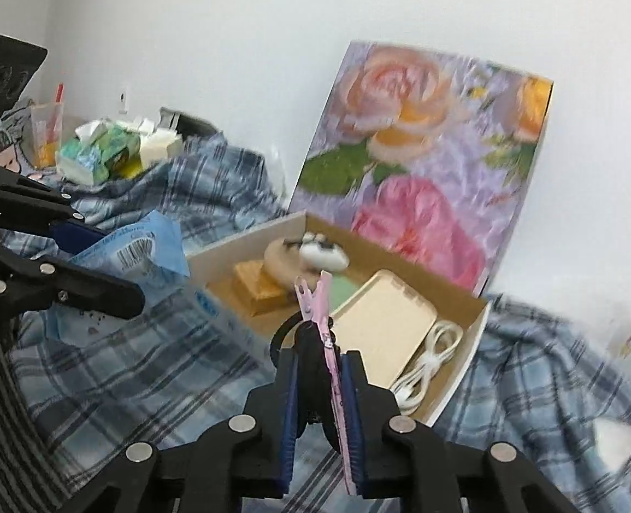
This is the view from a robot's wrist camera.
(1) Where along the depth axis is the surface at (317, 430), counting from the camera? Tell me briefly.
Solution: Roughly 20.4 centimetres from the viewpoint.
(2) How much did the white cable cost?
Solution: The photo can't tell me what the cable cost.
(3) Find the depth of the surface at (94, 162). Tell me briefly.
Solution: Roughly 44.5 centimetres from the viewpoint.
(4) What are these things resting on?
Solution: A rumpled plaid cloth
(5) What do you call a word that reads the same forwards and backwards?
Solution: A palindrome
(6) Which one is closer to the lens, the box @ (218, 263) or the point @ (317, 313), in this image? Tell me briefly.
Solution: The point @ (317, 313), it seems.
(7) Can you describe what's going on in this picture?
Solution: A black gripper holds a pink clip and something black in front of an open box of small items, whose floral lid stands against a white wall.
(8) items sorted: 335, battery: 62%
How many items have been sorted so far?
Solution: 335 items have been sorted so far.
